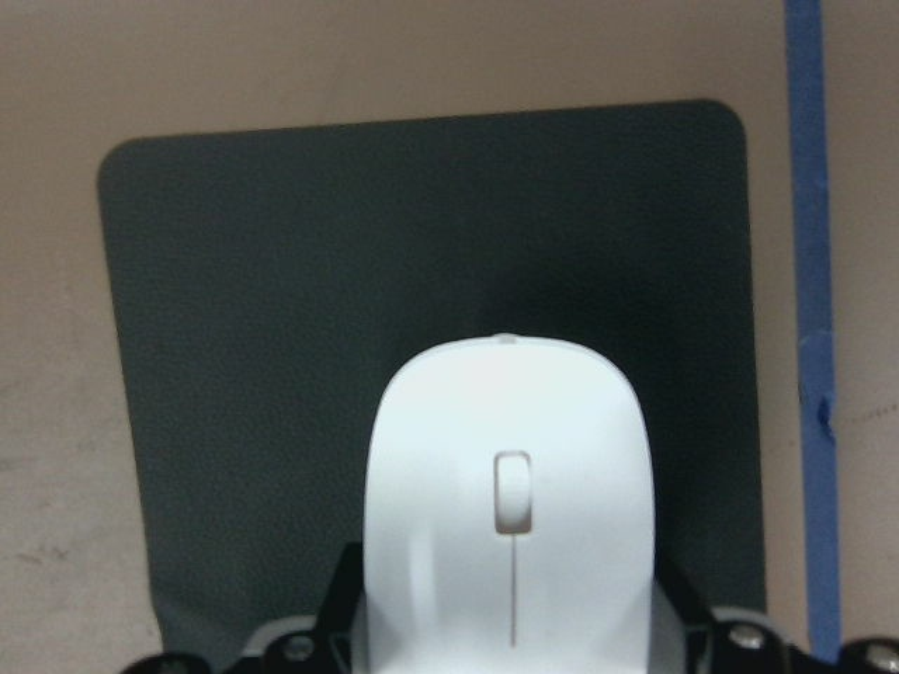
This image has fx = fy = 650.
The mouse at column 510, row 525 relative to the end effector axis, up/down, as seen from the wrist camera? I need it in mm. Reply in plain English.
Answer:
Move 21 millimeters up.
Tell me the distance from the viewpoint to the mouse at column 510, row 525. I need it in mm. Reply in plain English.
Answer:
Close to 136 millimeters.
